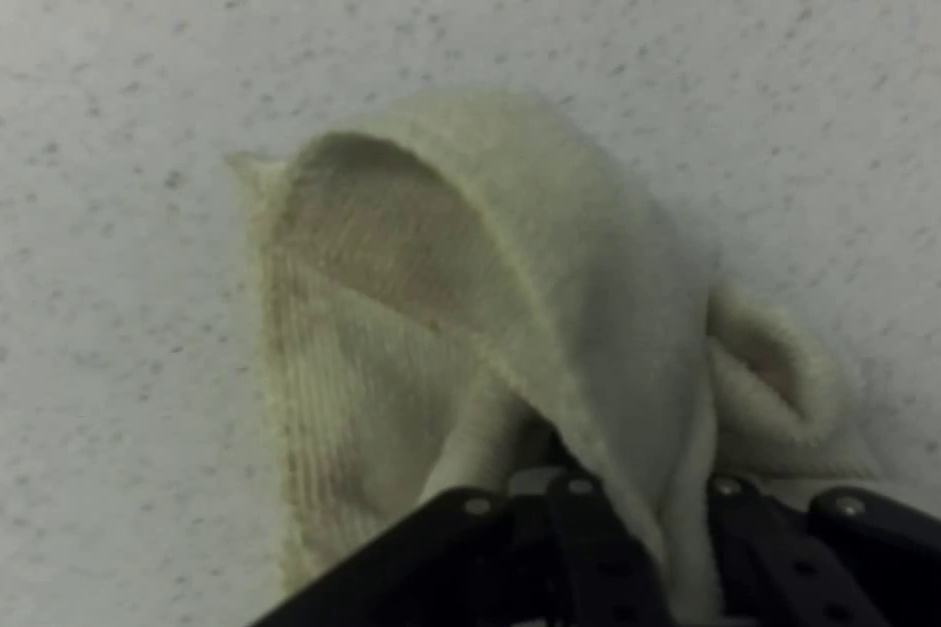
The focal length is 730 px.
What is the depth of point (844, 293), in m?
0.177
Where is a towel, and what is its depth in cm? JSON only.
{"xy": [501, 308], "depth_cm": 14.1}
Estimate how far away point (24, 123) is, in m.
0.148
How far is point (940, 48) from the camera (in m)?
0.167
